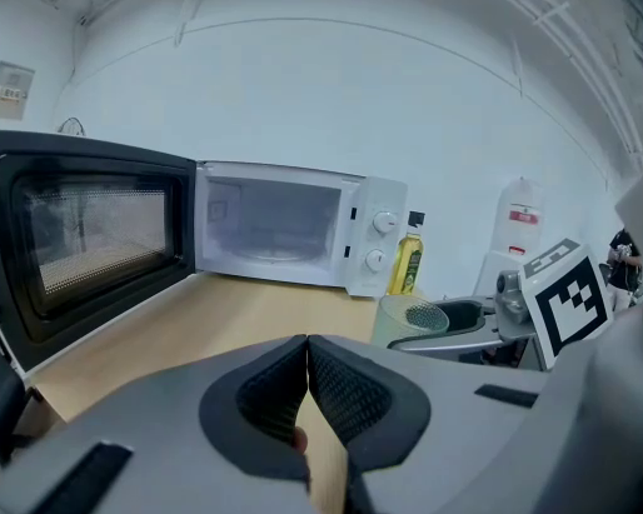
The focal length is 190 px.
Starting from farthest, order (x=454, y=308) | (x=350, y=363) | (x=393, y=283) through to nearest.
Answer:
(x=393, y=283) > (x=454, y=308) > (x=350, y=363)

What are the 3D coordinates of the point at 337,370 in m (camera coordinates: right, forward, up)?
(0.008, 0.083, -0.054)

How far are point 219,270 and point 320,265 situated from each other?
22.4 centimetres

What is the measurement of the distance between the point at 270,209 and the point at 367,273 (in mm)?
392

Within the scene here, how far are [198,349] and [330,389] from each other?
0.199m

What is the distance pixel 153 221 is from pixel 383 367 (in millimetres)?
360

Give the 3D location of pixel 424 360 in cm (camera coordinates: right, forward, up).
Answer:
(4.6, 7.5, -4.6)

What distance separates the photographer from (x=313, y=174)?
33.4cm

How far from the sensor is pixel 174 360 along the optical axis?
0.169 m

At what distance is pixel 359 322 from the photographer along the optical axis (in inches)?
12.84

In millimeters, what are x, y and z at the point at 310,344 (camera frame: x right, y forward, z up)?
(-5, 101, -49)

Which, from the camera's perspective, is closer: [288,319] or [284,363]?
[284,363]

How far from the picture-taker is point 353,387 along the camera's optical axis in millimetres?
74

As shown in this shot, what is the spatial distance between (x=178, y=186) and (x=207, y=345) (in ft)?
0.882

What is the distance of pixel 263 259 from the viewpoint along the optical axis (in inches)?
16.41

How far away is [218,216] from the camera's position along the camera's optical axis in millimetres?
478

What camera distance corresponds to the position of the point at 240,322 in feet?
0.877

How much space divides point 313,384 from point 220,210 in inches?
20.64

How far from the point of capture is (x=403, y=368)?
72 millimetres

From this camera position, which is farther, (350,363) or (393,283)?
(393,283)

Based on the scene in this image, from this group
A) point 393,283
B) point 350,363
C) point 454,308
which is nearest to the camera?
point 350,363

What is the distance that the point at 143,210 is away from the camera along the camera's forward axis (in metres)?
0.212

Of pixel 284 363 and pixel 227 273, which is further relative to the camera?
pixel 227 273
